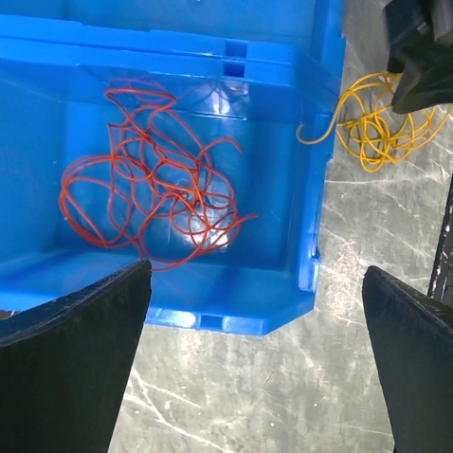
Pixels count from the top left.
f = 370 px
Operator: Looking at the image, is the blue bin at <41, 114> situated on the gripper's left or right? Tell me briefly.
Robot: Relative to the end effector, the blue bin at <41, 114> falls on the left.
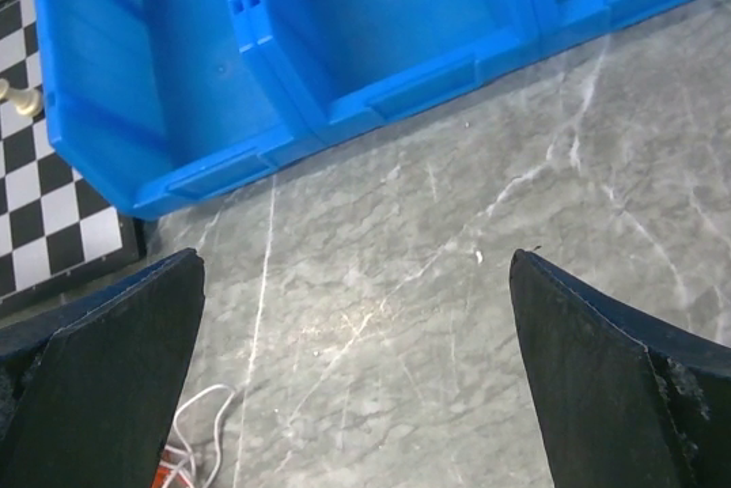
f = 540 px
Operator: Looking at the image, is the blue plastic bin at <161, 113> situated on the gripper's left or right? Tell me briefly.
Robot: Relative to the end effector, the blue plastic bin at <161, 113> falls on the left.
